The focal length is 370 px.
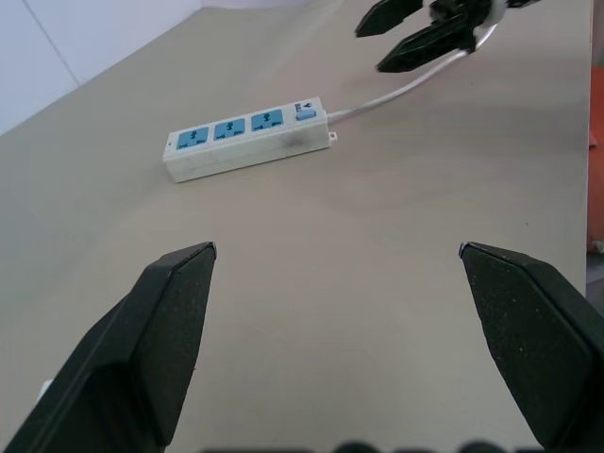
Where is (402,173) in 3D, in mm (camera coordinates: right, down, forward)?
(96, -53, 356)

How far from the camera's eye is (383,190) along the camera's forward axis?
0.347 metres

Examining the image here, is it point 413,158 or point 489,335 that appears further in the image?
point 413,158

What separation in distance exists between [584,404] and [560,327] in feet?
0.040

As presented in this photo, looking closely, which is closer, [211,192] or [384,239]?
[384,239]

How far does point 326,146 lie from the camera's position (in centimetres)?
40.3

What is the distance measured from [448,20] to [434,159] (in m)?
0.120

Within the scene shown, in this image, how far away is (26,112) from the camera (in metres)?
0.629

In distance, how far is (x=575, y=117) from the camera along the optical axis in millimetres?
361

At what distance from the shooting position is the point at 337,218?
1.100 feet

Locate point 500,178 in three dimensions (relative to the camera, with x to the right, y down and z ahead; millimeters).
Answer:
(177, -44, 329)

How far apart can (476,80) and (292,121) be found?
229 mm

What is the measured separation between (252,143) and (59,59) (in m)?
0.516

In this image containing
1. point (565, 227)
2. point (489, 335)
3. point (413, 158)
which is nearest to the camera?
point (489, 335)

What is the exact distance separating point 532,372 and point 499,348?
0.041ft

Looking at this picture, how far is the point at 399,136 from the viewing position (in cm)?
39.4

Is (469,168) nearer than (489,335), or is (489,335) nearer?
(489,335)

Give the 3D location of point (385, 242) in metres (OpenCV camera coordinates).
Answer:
(0.069, 0.012, 0.307)

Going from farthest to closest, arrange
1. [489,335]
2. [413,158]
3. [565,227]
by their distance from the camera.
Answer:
[413,158] > [565,227] > [489,335]

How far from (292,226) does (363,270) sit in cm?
8.2

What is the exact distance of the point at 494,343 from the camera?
87mm

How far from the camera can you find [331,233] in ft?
1.065

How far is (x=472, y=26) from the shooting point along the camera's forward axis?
1.014 feet
